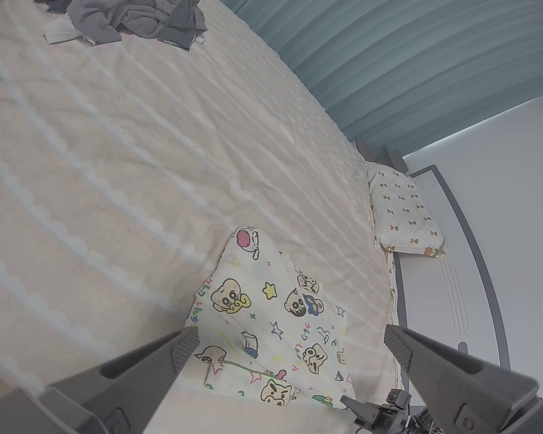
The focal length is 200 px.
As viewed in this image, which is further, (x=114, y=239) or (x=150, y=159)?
(x=150, y=159)

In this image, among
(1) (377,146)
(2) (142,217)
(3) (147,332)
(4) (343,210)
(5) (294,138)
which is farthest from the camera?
(1) (377,146)

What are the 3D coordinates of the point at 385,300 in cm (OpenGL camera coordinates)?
(47.1, -34.6, -69.4)

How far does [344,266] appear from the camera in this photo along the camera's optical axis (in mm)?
531

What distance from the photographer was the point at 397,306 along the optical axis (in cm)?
77.9

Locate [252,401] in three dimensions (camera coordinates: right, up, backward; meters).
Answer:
(-0.035, -0.265, -0.216)

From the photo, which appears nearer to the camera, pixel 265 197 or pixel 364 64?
pixel 265 197

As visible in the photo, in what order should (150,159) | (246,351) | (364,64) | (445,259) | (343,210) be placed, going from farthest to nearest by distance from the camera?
(364,64) > (445,259) > (343,210) > (150,159) > (246,351)

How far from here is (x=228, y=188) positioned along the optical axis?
35.1 cm

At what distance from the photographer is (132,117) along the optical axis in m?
0.264

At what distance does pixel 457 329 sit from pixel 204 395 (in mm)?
948

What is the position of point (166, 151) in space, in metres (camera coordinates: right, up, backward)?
(-0.166, 0.105, -0.290)

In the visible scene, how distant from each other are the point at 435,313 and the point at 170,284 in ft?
3.322

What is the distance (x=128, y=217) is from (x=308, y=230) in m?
0.371

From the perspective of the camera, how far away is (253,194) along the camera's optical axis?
38.8 centimetres

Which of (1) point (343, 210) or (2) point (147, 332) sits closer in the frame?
(2) point (147, 332)

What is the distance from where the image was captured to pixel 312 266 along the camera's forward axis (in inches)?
16.83

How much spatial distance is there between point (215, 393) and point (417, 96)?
6.064ft

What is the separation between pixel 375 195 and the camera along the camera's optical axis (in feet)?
3.250

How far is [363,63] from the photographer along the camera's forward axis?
41.80 inches

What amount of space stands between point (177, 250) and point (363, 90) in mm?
1558

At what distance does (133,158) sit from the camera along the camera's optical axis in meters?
0.248

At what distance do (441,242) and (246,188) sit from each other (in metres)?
0.998
